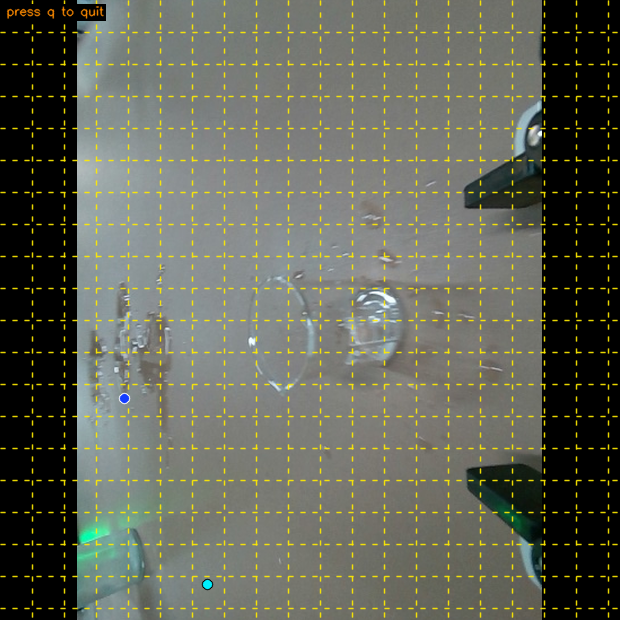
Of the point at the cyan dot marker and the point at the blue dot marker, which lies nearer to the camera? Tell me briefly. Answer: the point at the cyan dot marker
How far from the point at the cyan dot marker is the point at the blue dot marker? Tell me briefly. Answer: Best guess: 0.291 meters.
